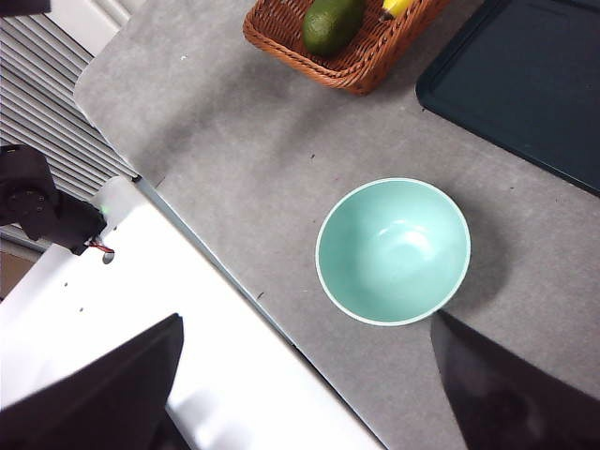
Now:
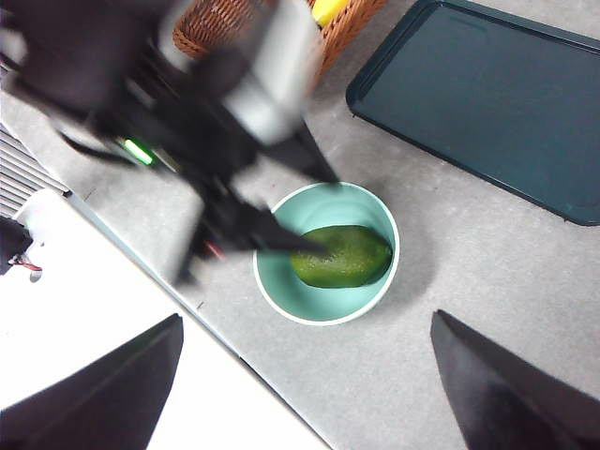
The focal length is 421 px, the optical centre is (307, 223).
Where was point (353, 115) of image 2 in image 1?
[423, 109]
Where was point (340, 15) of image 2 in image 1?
[414, 5]
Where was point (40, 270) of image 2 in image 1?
[113, 252]
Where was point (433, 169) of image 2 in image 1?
[509, 167]
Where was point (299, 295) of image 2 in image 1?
[360, 293]
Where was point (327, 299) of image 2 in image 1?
[389, 299]
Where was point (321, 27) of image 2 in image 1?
[393, 17]
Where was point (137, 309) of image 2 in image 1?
[200, 295]
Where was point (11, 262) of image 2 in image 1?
[87, 244]
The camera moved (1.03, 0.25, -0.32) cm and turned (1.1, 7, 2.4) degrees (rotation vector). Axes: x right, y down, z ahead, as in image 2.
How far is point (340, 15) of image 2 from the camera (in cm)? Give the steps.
In image 1: (414, 5)
Lens distortion: small
With the camera's turn undone = (414, 5) rotated by (-1.1, -7, -2.4) degrees = (351, 17)
Shift in x = 351 - 340 = 11 px
Pixels from centre = 351 - 307 = 44 px
Depth = (focal length * move right - pixels from centre * move ahead) / shift = (421 * 1.03 - 44 * (-0.32)) / 11 = (433.63 - (-14.08)) / 11 = 447.71 / 11 = 40.7 cm
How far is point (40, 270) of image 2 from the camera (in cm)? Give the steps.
In image 1: (113, 252)
Lens distortion: small
With the camera's turn undone = (113, 252) rotated by (-1.1, -7, -2.4) degrees = (48, 272)
Shift in x = 48 - 40 = 8 px, too small to triangulate
Depth: about 49.6 cm
